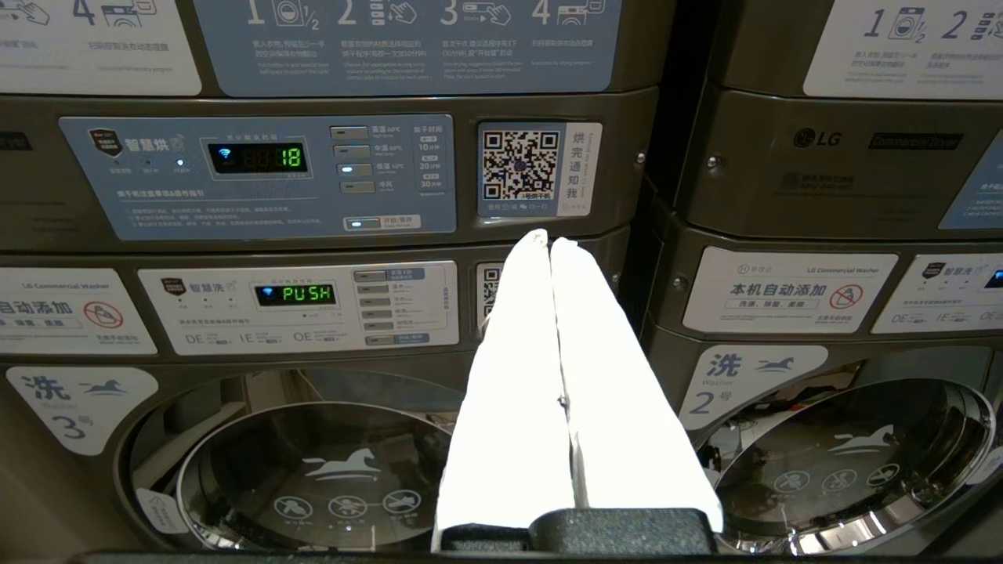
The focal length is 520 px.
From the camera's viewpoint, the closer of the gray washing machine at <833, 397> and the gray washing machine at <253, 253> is the gray washing machine at <253, 253>.
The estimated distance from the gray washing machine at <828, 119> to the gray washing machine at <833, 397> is 39.4cm.
